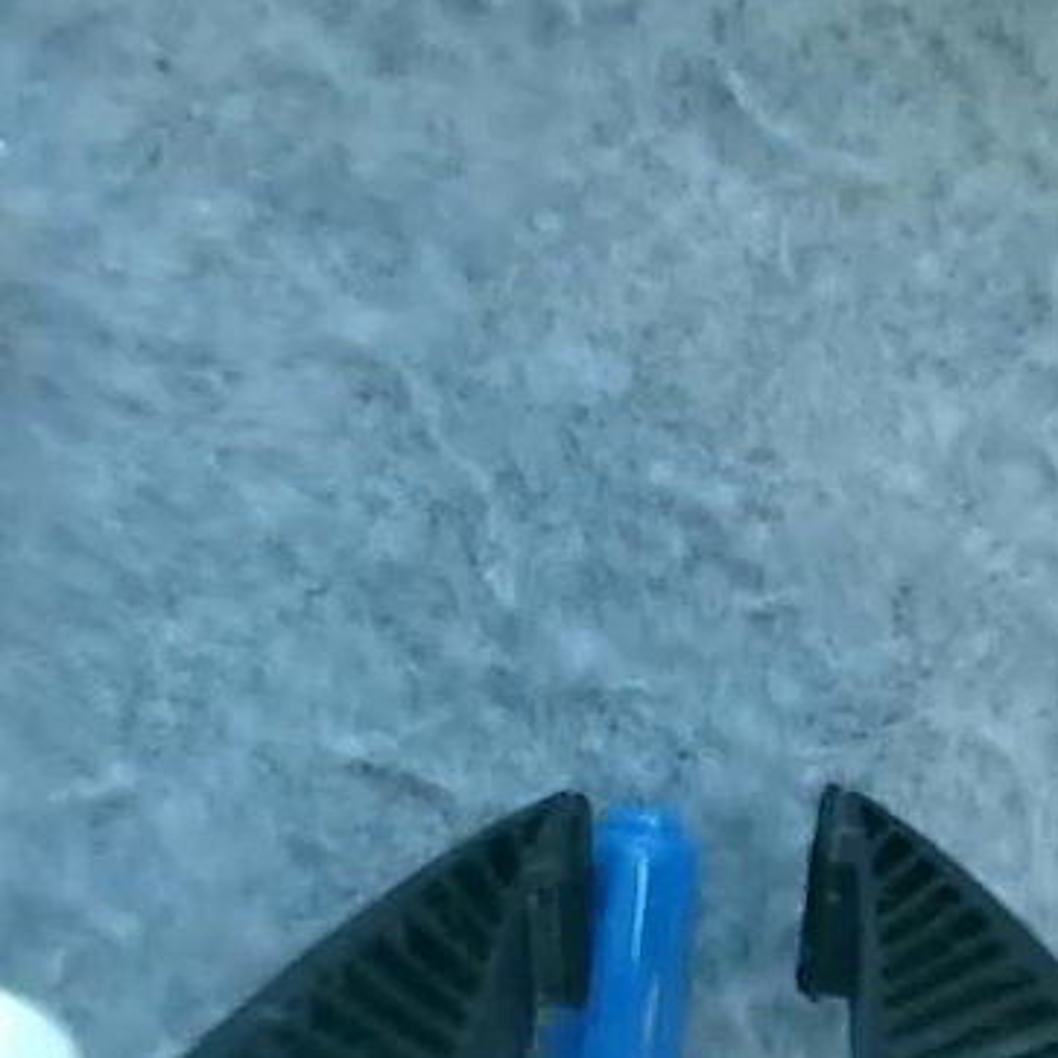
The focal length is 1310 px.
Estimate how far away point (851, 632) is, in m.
0.14
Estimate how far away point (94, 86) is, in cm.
15.2
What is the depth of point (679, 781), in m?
0.14
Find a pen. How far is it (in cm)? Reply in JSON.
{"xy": [615, 1036], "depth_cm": 12.3}
